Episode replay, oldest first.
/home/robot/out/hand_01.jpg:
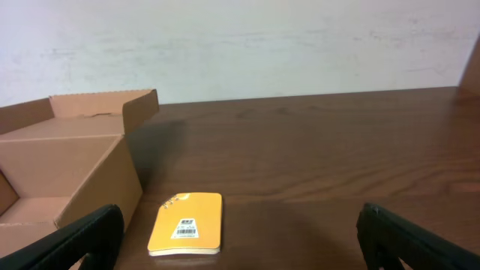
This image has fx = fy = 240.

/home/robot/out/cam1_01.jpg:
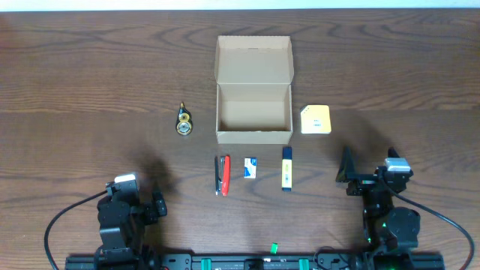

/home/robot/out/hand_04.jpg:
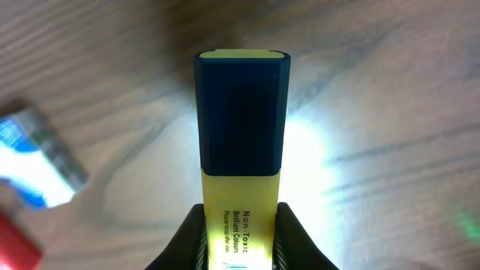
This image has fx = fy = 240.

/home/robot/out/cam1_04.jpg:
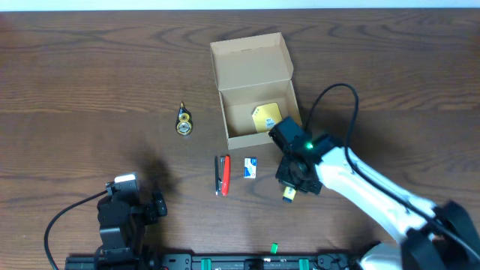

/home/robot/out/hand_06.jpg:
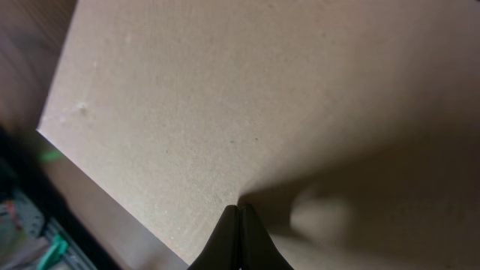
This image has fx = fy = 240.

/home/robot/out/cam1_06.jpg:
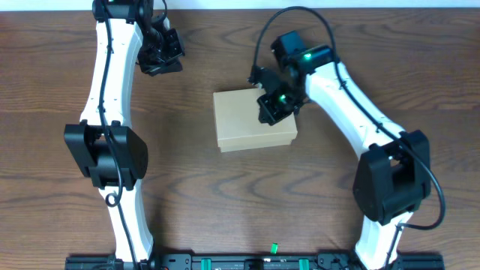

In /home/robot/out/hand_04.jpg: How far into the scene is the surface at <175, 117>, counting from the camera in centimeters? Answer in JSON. {"answer_cm": 13.0}
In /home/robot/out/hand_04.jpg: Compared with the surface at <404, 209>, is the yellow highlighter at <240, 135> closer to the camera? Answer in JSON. {"answer": true}
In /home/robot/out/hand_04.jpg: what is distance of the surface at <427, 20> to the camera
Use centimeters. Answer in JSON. {"answer_cm": 10.6}
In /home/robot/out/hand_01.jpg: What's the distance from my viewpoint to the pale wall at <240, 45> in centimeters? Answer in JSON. {"answer_cm": 54.6}
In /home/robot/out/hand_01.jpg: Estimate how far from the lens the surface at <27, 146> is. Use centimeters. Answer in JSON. {"answer_cm": 30.4}
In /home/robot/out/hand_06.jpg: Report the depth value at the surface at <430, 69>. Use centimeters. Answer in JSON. {"answer_cm": 6.2}
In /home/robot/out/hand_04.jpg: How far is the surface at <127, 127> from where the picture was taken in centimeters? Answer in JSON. {"answer_cm": 13.4}
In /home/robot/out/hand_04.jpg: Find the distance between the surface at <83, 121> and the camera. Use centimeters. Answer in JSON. {"answer_cm": 13.3}
